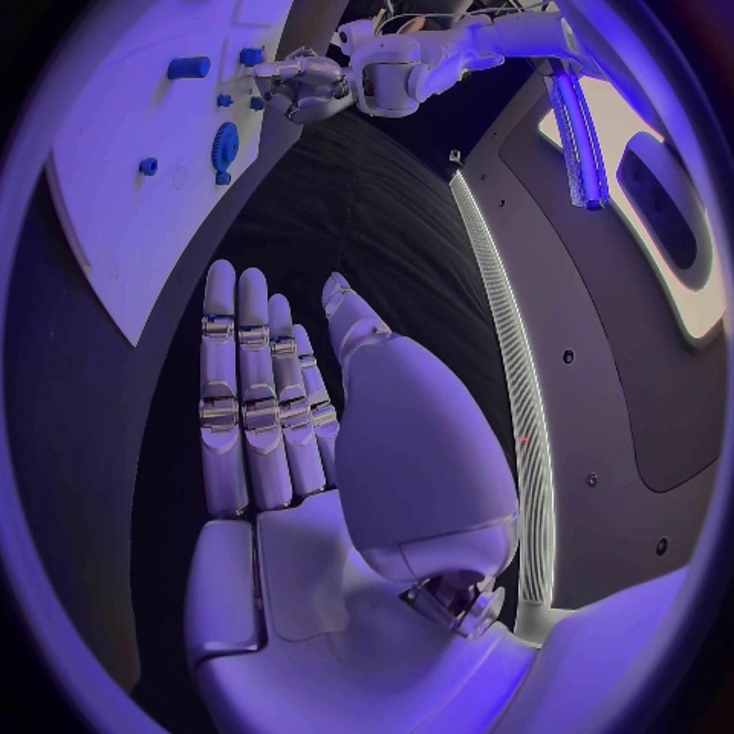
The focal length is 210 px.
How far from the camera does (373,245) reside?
1047 mm

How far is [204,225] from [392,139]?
286.3cm

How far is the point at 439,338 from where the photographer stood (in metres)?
1.061

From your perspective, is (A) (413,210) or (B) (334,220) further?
(A) (413,210)

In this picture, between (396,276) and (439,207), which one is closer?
(396,276)

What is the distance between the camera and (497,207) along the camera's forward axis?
165.0cm

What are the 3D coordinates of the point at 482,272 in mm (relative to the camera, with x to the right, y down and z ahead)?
(1157, -710, 1687)

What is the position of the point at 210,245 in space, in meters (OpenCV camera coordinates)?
(-0.278, -0.181, 0.301)

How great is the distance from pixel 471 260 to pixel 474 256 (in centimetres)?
17.9

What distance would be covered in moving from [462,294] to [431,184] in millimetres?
1460

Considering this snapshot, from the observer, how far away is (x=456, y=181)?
234.9 centimetres

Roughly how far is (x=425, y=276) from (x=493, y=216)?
54.47 inches

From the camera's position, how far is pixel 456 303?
1.270m

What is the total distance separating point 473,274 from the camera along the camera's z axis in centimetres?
160.1

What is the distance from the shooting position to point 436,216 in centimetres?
165.4

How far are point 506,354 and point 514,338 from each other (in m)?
0.113

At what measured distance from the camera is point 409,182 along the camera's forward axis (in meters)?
1.652

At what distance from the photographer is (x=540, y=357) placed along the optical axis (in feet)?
3.597

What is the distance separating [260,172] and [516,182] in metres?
2.426

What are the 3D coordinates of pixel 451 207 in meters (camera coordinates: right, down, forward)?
(1.088, -1.515, 2.043)

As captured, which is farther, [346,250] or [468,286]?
[468,286]
